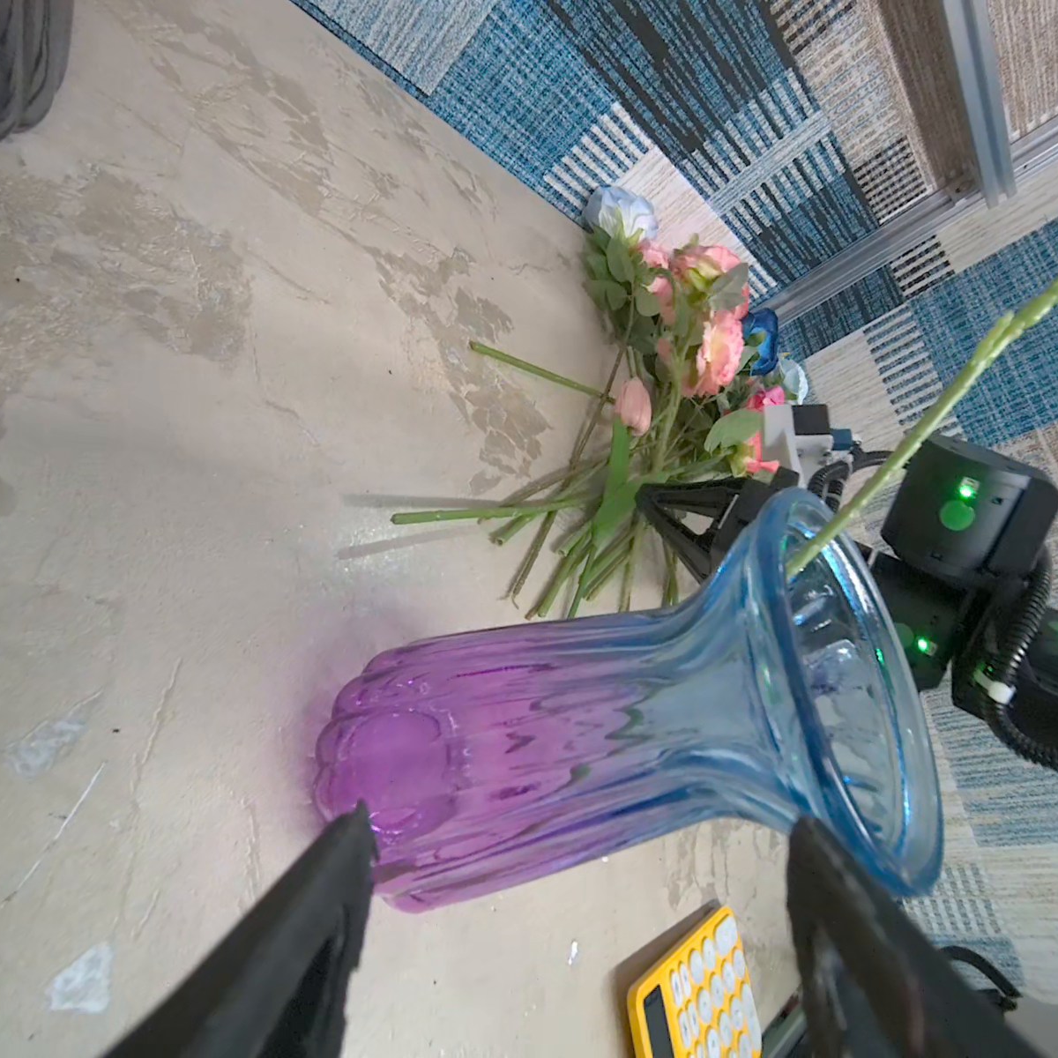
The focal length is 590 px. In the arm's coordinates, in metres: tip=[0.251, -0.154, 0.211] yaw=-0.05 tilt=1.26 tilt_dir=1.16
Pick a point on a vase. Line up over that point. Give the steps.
Vase: pixel (529, 747)
Spot straight below the gripper: (143, 921)
Gap right in the image ~ 0.057 m
Gap up in the image ~ 0.042 m
Image right, in the arm's axes = (cos(yaw), sin(yaw)) = (cos(-0.05), sin(-0.05)) = (0.999, -0.050)
Image up, in the arm's axes = (-sin(yaw), cos(yaw)) = (0.050, 0.999)
Move = gap right * image right + gap up * image up = 0.057 * (0.999, -0.050) + 0.042 * (0.050, 0.999) = (0.059, 0.039) m
Target = tip + move = (0.251, -0.154) + (0.059, 0.039) = (0.310, -0.115) m
Distance to move = sqrt(0.059**2 + 0.039**2) = 0.071 m
Already lined up (within 0.02 m)? 0.071 >= 0.02, so no
